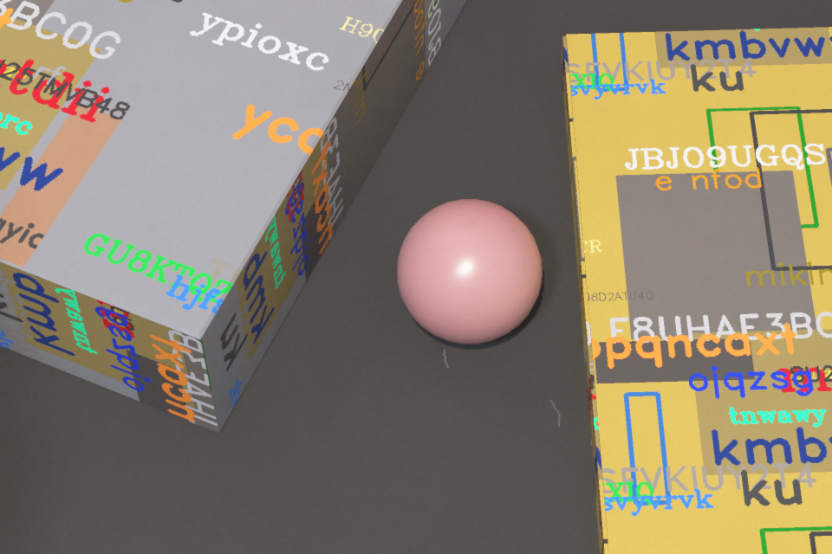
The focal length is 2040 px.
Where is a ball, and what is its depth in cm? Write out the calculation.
Position in the image: (469, 271)
Edge pixels: (418, 220), (520, 322)
Size in the image = √((520 - 418)² + (322 - 220)²) = 144 px
Physical size ≈ 3.9 cm
Distance from the camera = focal length × physical size / size in the image = 2040 × 3.9 / 144 = 55.2 cm
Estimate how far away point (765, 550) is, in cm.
51.7
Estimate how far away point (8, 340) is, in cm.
56.4
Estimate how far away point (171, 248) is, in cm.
52.6
